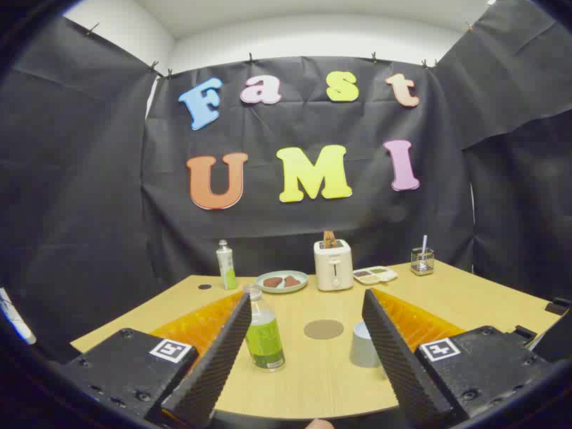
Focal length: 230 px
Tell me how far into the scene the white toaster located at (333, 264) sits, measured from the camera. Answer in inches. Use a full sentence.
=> In camera coordinates, the white toaster located at (333, 264) has a depth of 28.7 in.
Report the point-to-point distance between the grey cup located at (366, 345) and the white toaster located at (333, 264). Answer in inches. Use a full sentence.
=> The Euclidean distance from the grey cup located at (366, 345) to the white toaster located at (333, 264) measures 17.3 in.
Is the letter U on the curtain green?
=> No, the letter U is reddish-orange.
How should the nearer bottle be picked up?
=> Upright, gripped around its sides.
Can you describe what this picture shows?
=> A gripper with two jaws faces a light wooden table set with bottles, a toaster, a plate and other items, in front of a black curtain decorated with colorful letters.
